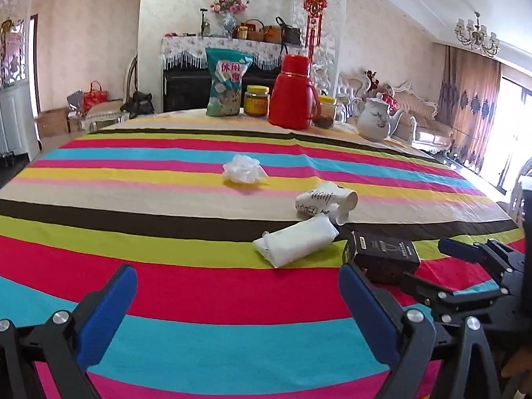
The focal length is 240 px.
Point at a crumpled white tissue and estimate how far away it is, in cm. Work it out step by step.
Pixel: (243, 169)
Edges: (223, 167), (264, 170)
Size in the image = √((264 - 223)² + (170 - 167)²) = 41 px
Physical size ≈ 6.8 cm
Distance from the camera = focal length × physical size / size in the image = 240 × 6.8 / 41 = 39.8 cm
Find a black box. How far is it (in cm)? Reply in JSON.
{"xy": [383, 252], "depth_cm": 21.5}
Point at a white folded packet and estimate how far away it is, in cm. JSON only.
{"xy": [297, 240], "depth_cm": 25.3}
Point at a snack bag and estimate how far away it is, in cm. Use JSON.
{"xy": [225, 82], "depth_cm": 71.0}
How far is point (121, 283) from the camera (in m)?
0.094
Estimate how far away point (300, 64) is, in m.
0.637
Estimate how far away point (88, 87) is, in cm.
302.5
